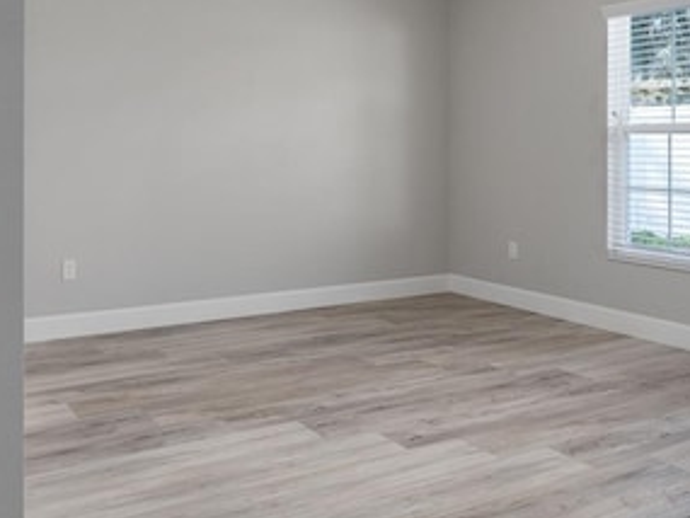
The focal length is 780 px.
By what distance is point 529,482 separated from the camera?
9.43 ft

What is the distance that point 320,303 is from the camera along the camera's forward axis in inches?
229

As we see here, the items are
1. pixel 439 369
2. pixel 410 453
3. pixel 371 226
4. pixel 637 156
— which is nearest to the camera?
pixel 410 453

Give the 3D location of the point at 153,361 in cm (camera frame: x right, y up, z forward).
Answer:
(-106, -55, 427)

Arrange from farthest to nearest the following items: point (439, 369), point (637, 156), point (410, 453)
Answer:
point (637, 156), point (439, 369), point (410, 453)

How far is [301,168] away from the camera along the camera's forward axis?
18.4 ft

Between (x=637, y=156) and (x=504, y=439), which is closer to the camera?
(x=504, y=439)

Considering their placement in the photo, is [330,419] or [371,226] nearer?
[330,419]

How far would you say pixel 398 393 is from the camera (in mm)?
3844

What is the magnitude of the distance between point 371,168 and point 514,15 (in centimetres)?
153

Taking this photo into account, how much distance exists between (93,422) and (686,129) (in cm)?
372

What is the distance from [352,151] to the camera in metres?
5.84

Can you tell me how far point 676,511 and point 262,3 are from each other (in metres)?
4.00

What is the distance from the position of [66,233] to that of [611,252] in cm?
346

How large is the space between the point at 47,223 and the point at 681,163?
3869 mm

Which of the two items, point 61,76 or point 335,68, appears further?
point 335,68

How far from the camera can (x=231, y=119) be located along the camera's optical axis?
5.25m

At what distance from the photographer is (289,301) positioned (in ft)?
18.6

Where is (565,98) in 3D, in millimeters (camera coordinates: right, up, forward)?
(1492, 1115, 5345)

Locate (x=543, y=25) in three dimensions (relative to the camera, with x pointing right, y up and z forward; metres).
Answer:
(1.38, 1.65, 5.40)

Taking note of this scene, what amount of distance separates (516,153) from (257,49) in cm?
204

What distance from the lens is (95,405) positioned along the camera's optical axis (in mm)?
3527

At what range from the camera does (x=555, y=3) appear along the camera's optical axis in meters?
5.30
